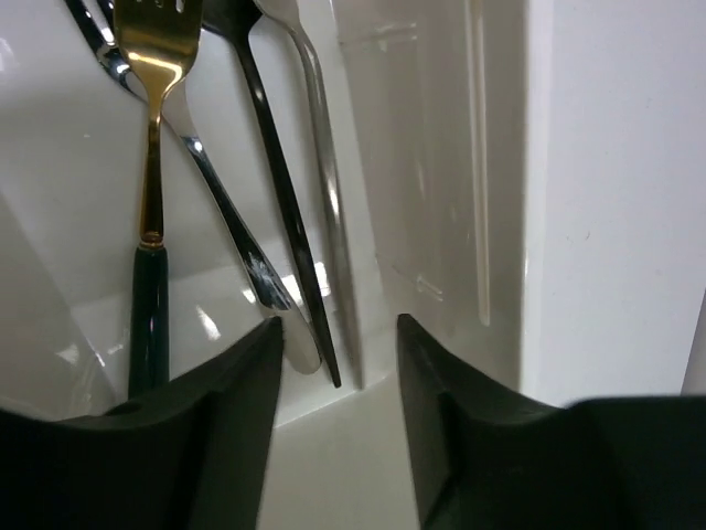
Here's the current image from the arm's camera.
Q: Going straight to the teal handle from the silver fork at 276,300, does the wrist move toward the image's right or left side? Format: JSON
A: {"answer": "left"}
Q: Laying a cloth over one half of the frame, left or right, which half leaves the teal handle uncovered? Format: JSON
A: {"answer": "right"}
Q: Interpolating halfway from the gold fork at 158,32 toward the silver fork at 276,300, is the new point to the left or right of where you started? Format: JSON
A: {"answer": "right"}
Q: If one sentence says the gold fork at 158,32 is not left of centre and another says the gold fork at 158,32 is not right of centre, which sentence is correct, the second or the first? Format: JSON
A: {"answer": "the second"}
